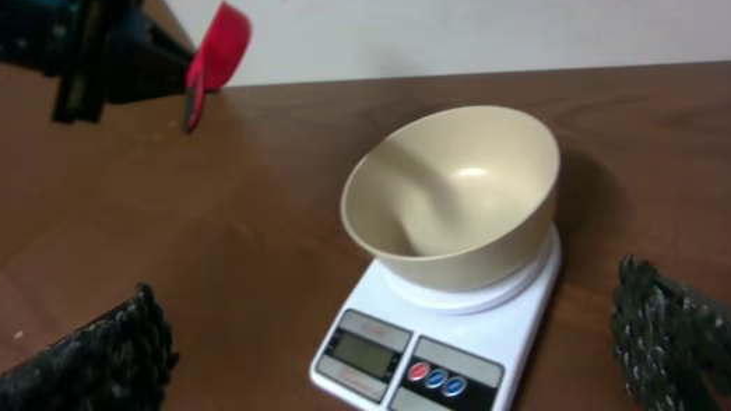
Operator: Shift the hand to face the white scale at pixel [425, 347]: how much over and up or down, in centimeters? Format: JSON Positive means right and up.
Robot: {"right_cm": 3.5, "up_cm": -19.1}
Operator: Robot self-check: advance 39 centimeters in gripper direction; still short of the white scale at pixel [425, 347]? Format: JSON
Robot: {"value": false}
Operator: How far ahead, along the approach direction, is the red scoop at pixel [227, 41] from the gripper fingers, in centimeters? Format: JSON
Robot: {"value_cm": 23.8}
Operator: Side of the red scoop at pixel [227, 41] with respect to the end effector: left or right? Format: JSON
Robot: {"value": "left"}
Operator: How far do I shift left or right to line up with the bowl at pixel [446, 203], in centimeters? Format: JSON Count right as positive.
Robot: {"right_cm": 6.1}
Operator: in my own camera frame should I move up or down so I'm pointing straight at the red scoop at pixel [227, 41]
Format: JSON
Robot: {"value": "up"}
